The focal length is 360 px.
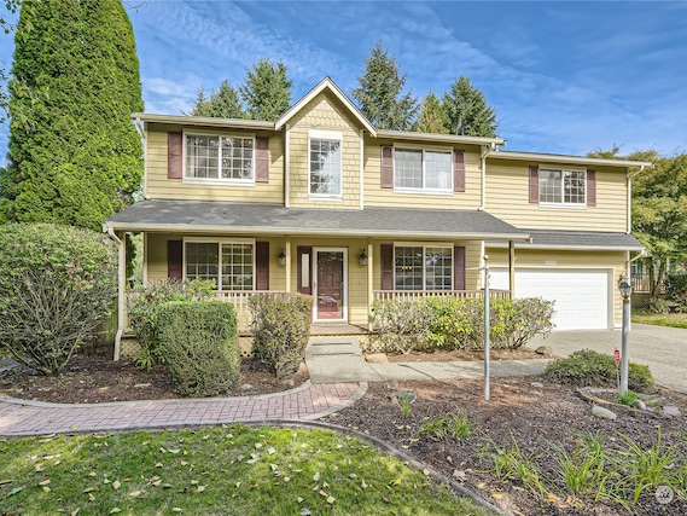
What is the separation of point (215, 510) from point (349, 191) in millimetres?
8675

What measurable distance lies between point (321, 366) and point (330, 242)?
412 centimetres

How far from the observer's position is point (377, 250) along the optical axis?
10536 mm

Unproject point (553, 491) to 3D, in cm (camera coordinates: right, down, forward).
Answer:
(181, 200, 301)

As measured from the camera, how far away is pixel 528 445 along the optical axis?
3773 millimetres

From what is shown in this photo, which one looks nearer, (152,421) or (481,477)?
(481,477)

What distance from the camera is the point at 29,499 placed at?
3095 millimetres

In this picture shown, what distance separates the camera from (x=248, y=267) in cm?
1023

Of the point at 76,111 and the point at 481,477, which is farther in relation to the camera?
the point at 76,111

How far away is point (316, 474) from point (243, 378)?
3.49 m

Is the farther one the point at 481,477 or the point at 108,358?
the point at 108,358

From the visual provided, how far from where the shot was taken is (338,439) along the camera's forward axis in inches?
162

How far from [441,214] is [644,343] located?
6741mm

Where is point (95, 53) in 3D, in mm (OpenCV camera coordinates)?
(-7022, -5812, 10542)

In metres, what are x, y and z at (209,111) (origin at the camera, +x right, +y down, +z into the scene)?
(-9.12, -10.01, 25.01)

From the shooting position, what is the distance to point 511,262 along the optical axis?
9.81m

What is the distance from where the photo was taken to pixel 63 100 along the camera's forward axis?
10.1 metres

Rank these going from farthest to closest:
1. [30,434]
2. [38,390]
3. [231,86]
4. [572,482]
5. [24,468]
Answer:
[231,86] > [38,390] > [30,434] > [24,468] > [572,482]

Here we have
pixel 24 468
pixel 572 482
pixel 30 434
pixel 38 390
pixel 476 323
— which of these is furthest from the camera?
pixel 476 323

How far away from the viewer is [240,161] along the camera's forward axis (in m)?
10.6

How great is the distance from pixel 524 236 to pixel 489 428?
21.3 feet

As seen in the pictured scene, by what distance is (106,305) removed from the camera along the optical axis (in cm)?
681

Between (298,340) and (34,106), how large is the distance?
17.1 ft
